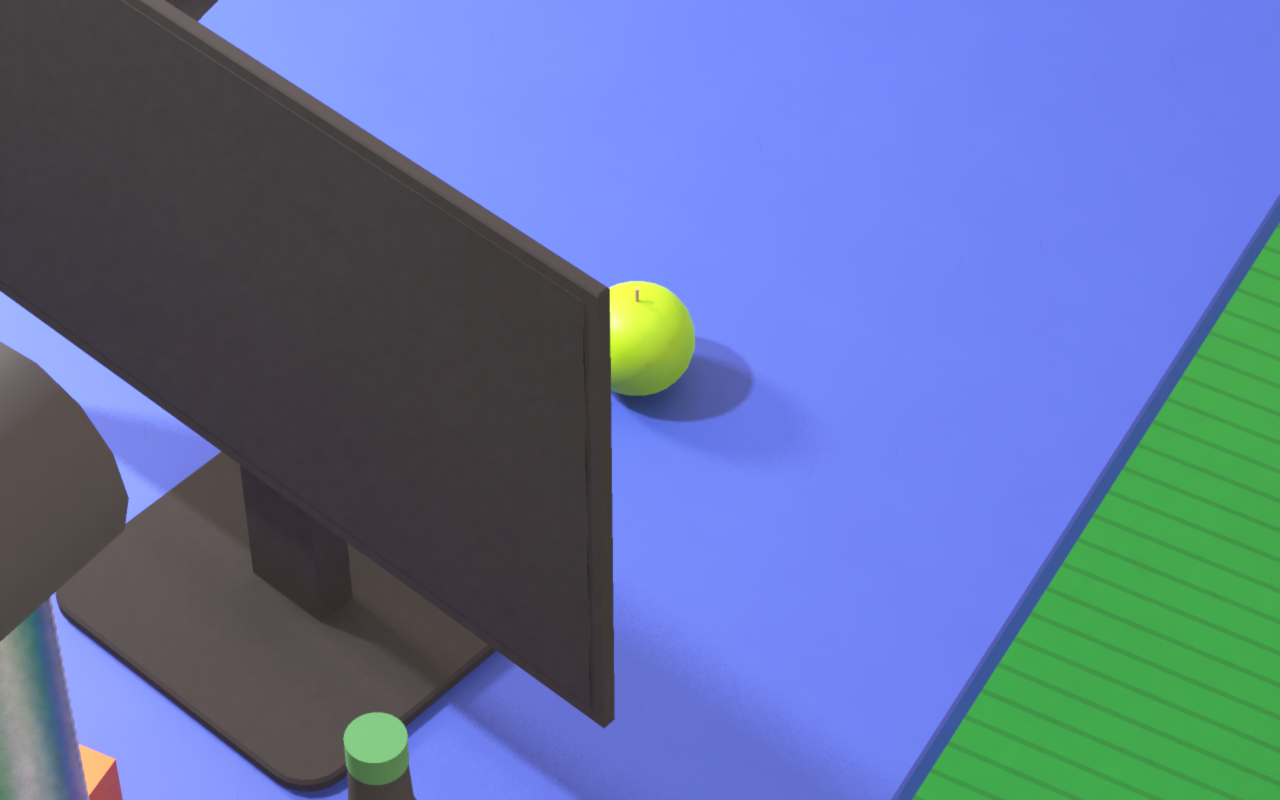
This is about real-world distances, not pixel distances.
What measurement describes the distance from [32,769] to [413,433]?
1.178 feet

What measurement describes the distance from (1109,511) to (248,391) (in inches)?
59.01

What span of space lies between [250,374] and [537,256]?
312 millimetres

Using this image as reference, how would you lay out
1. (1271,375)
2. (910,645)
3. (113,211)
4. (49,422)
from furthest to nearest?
(1271,375) → (910,645) → (113,211) → (49,422)

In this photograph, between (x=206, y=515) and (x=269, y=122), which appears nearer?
(x=269, y=122)

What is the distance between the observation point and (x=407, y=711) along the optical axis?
1.990 metres

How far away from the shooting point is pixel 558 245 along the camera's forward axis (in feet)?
7.389

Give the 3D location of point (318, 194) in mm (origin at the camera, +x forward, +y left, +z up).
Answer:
(1739, 154, 99)

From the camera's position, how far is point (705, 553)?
6.827 feet

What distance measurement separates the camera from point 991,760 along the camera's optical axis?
3.076 meters

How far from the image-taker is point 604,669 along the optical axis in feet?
5.943

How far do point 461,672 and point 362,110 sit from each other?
0.476 m

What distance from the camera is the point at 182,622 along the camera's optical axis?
2034 millimetres

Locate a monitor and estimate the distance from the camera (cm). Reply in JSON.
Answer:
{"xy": [316, 380], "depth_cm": 184.9}

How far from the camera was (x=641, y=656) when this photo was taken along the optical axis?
202.9cm

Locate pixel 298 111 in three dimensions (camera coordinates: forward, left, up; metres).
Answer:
(1.709, 0.161, 0.136)

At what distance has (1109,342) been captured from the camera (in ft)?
7.200

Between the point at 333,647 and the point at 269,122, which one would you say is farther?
the point at 333,647
